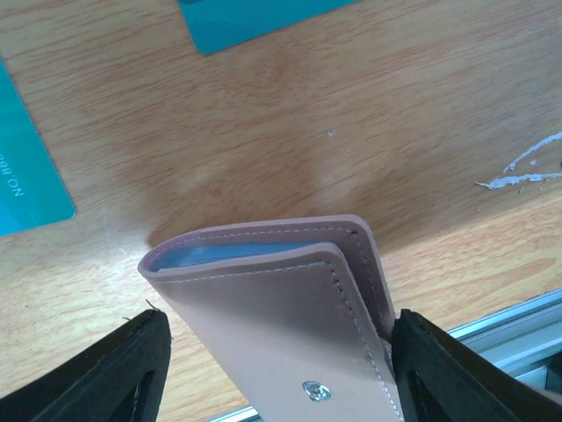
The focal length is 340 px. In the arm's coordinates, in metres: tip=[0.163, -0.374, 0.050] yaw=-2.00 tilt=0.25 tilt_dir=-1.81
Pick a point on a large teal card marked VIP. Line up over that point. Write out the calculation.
Large teal card marked VIP: at (33, 197)
Where the gripper would land: (277, 320)
Error right in the picture ~ -0.070 m
Error up in the picture ~ 0.030 m
Picture right, in the arm's axes = (cos(yaw), sin(yaw)) = (cos(-2.00), sin(-2.00)) = (-0.416, -0.909)
Picture up, in the arm's axes = (-sin(yaw), cos(yaw)) = (0.909, -0.416)
Move = error right * picture right + error up * picture up = -0.070 * (-0.416, -0.909) + 0.030 * (0.909, -0.416) = (0.056, 0.051) m
New position = tip + move = (0.163, -0.374) + (0.056, 0.051) = (0.219, -0.323) m
Distance to move = sqrt(0.056**2 + 0.051**2) = 0.076 m
Already lined up (within 0.02 m)? 0.076 >= 0.02, so no
